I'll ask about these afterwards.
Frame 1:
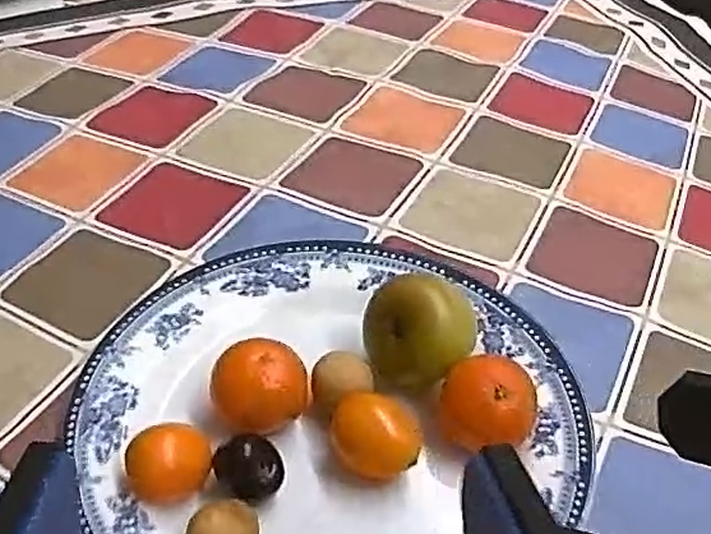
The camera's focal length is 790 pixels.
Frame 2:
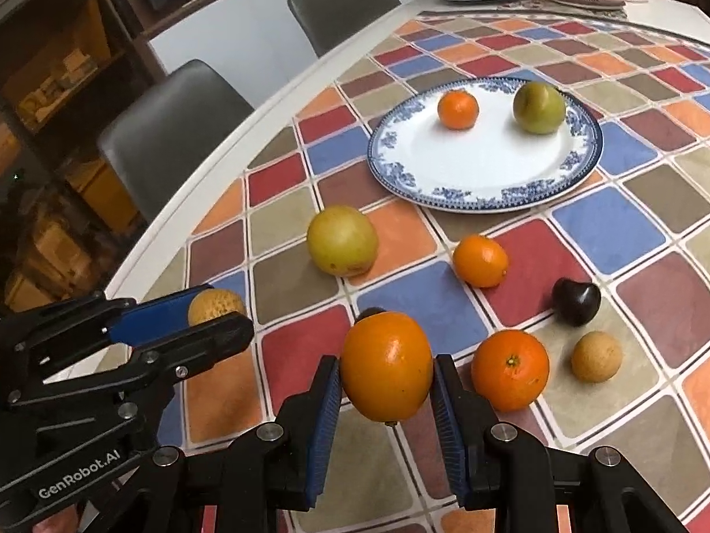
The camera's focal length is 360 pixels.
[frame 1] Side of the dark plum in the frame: left.
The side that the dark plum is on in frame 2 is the right.
